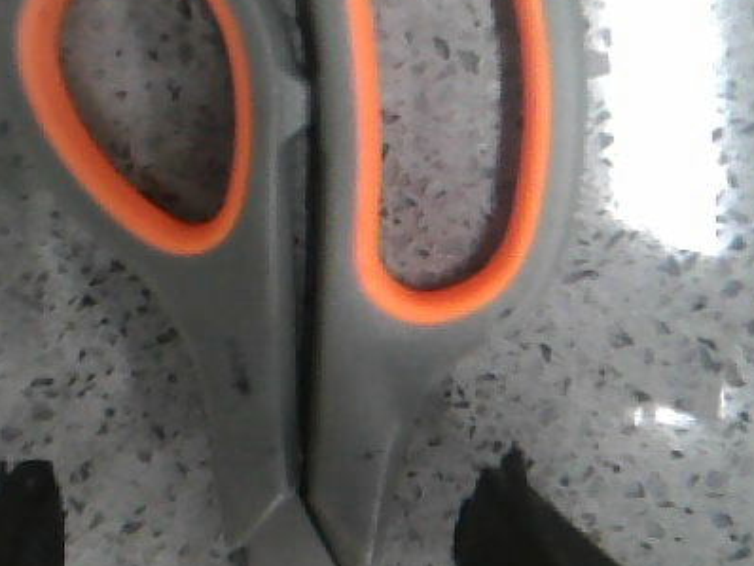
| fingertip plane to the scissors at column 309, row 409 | 0.019 meters |
